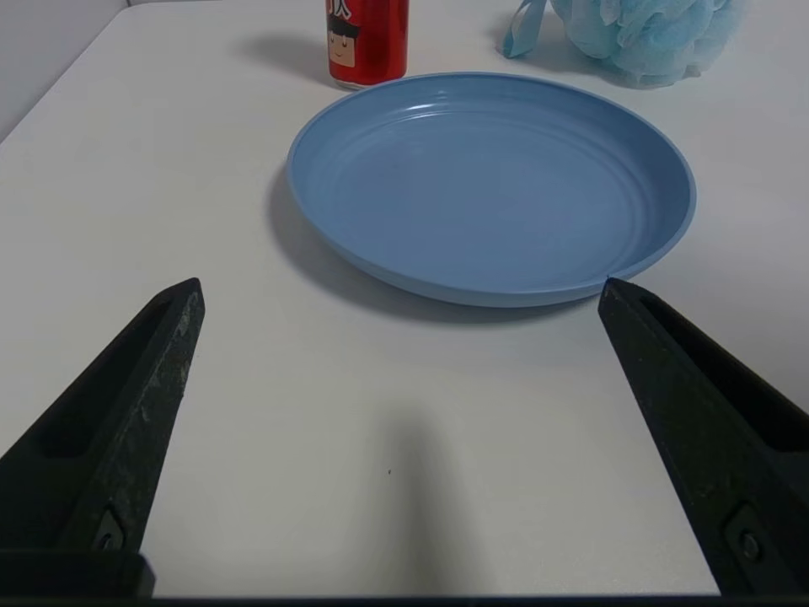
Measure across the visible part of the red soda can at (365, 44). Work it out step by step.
True size ≈ 5.5 cm
Opposite edges: (327, 44), (407, 44)
Size in pixels = 407 - 327 = 80 px
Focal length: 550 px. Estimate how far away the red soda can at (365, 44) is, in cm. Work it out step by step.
Distance from the camera = focal length · true size / size in pixels = 550 · 5.5 / 80 = 37.8 cm
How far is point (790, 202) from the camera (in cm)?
28.3
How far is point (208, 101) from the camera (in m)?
0.391
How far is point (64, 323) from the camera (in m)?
0.242
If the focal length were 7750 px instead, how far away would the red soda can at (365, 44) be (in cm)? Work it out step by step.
Distance from the camera = focal length · true size / size in pixels = 7750 · 5.5 / 80 = 532.8 cm
